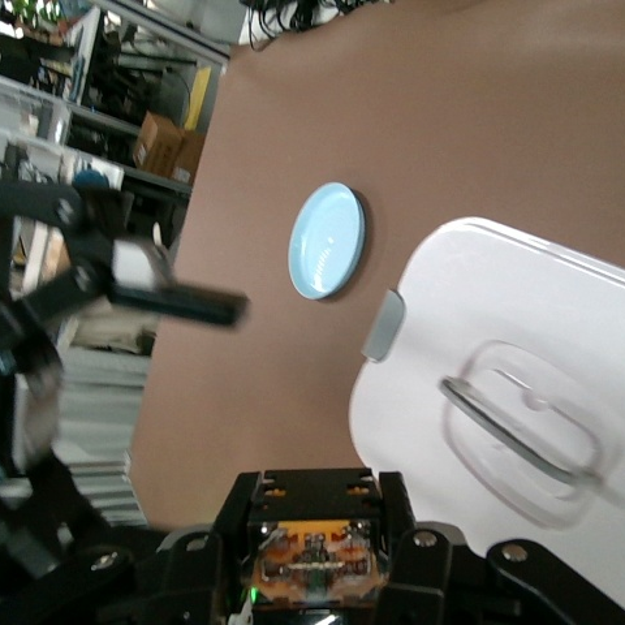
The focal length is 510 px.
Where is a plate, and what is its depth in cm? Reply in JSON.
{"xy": [328, 231], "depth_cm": 78.8}
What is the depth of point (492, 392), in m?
0.357
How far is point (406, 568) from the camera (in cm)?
10.4
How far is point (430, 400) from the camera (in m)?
0.398
